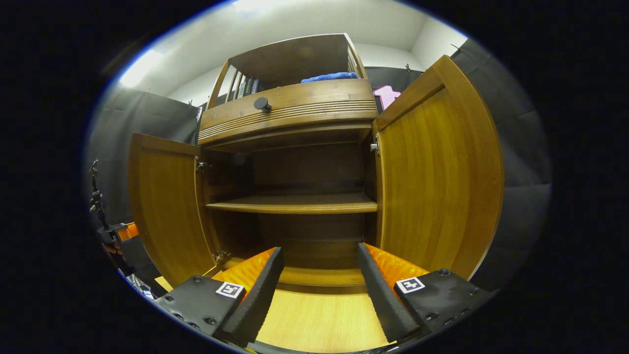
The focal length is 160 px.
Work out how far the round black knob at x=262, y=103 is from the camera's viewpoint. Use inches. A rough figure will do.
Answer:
About 14 in from the camera.
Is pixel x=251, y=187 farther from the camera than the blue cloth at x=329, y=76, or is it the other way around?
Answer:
My answer is pixel x=251, y=187.
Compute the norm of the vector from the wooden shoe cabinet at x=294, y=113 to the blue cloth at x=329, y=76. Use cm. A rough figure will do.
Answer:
approx 20 cm
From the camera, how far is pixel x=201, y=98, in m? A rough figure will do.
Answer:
Close to 1.00 m.
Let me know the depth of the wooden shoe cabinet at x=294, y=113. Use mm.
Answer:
It's roughly 376 mm from the lens.
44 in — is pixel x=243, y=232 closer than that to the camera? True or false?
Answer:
true
